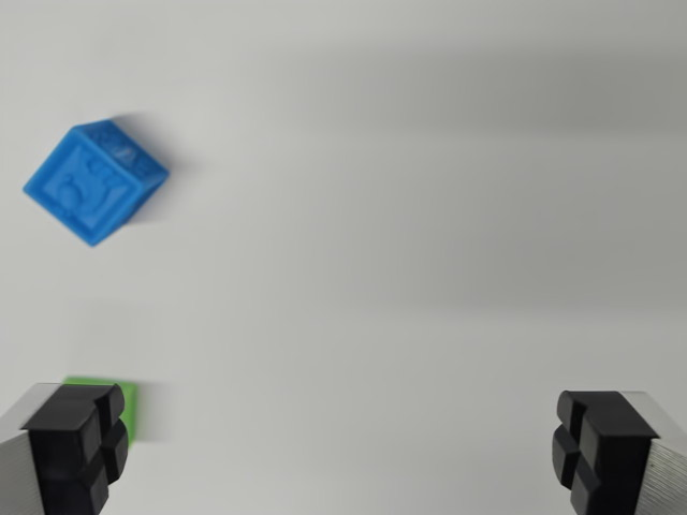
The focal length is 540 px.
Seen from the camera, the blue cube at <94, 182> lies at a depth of 0.336 m.
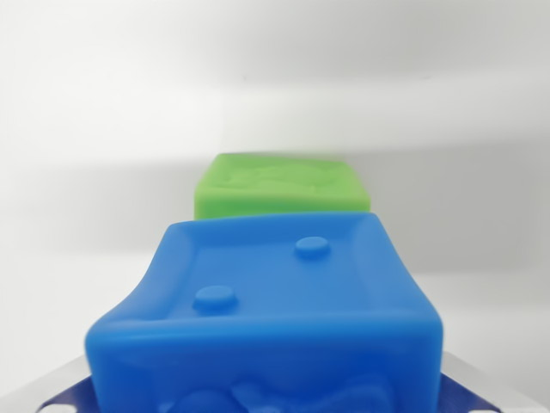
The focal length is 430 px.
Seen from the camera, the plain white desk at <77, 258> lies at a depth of 0.192 m.
